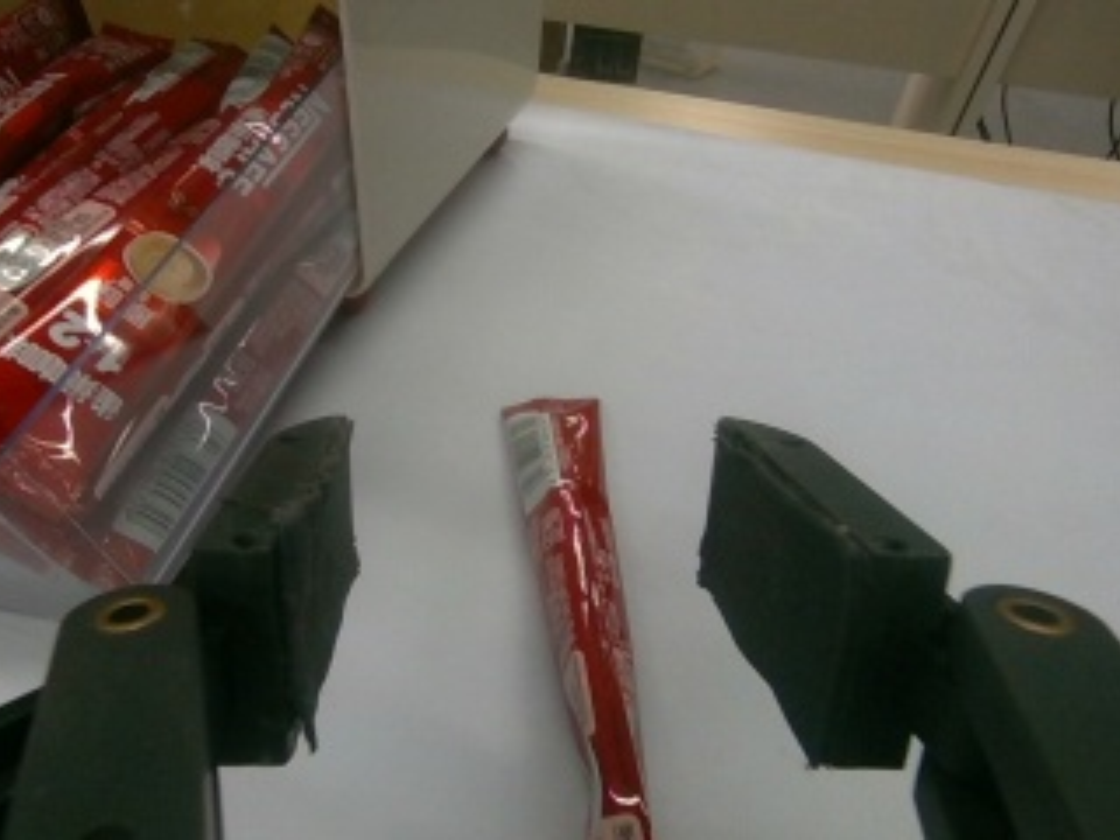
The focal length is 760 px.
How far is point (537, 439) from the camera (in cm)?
19.0
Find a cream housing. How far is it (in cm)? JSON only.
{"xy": [439, 89], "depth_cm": 22.7}
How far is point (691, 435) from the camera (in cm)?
20.7
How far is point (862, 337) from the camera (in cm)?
23.9
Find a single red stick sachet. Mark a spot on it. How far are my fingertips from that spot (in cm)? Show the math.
Where the fingertips would meet: pixel (521, 464), depth ≈ 11.2 cm
Single red stick sachet: pixel (579, 614), depth ≈ 14.3 cm
Forward = object depth - fingertip depth = 14.3 - 11.2 = 3.1 cm
Right of the fingertips ≈ 1.3 cm
Down from the fingertips ≈ 3.0 cm
Straight-line distance = √(forward² + right² + down²) = √(3.1² + 1.3² + 3.0²) = 4.5 cm
